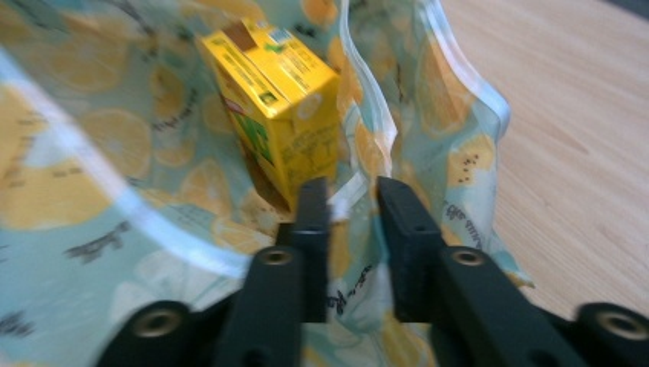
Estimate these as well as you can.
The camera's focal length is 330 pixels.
Q1. Tell me which of the point at [268, 52] and the point at [441, 309] sits nearer to the lens.
A1. Looks like the point at [441, 309].

Q2. Between the point at [251, 35] and the point at [348, 87], what's closest to the camera?
A2. It looks like the point at [348, 87] is nearer.

Q3. Find the distance between the point at [557, 257] and the camera.
A3. It's 21.7 cm away.

Q4. Need depth of the point at [291, 52] from the camera.
A4. Estimated at 15.4 cm.

Q5. What's the depth to the point at [626, 193]?
A5. Estimated at 23.7 cm.

